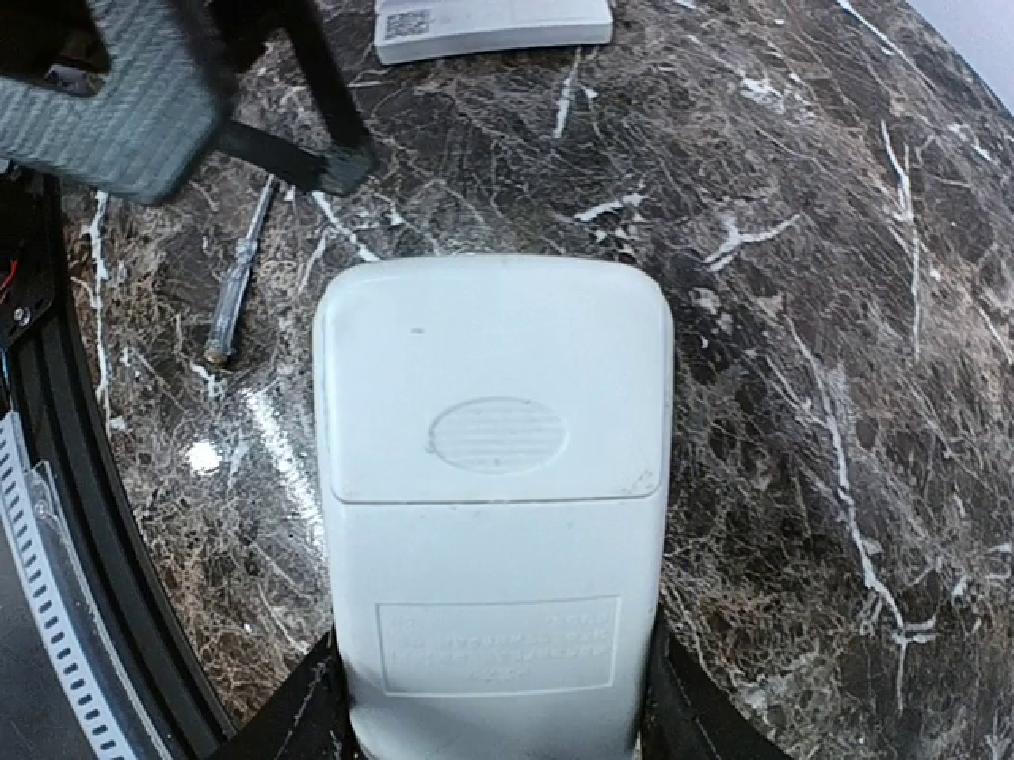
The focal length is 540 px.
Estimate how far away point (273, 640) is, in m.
0.238
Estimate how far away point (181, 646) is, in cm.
24.1
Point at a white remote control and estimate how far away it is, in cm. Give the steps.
Location: (491, 475)
Opposite edges: (322, 507), (666, 507)
Apparent span = 666 − 322 = 344 px
True span ≈ 5.1 cm
Distance = focal length × true span / apparent span = 540 × 5.1 / 344 = 8.0 cm
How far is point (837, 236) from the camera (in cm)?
25.7
